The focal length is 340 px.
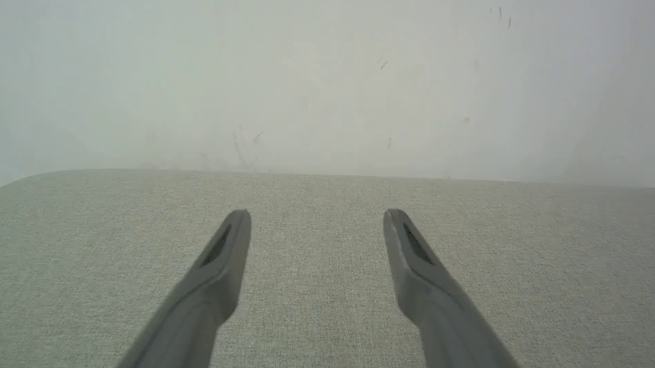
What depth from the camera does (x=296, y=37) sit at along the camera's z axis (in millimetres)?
513

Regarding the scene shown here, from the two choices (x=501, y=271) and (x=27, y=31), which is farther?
(x=27, y=31)

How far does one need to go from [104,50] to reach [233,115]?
0.214 metres

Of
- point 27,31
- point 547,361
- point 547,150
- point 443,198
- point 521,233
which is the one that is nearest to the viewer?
point 547,361

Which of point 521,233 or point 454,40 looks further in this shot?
point 454,40

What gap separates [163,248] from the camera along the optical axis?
0.289 metres

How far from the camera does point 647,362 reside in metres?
0.202

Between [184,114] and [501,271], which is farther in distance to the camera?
[184,114]

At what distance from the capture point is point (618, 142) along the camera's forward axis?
597 mm

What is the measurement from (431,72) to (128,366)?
0.561 m

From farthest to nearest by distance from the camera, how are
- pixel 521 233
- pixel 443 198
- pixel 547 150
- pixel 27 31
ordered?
1. pixel 547 150
2. pixel 27 31
3. pixel 443 198
4. pixel 521 233

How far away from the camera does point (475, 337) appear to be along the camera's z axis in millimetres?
63

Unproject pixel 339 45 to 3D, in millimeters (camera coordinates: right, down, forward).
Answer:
(17, -212, 519)

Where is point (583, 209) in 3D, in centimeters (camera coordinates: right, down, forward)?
(30.0, 2.9, 38.4)

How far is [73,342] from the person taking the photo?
20.6 centimetres

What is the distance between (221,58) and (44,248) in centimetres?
35.7

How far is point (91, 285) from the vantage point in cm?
24.9

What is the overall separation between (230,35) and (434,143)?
14.93 inches

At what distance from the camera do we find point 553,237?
0.322m

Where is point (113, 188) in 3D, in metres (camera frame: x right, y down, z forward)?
(-0.252, 0.005, 0.392)

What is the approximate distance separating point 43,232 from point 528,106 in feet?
2.244

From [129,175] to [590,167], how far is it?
0.776 meters

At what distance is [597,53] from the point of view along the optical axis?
20.56 inches
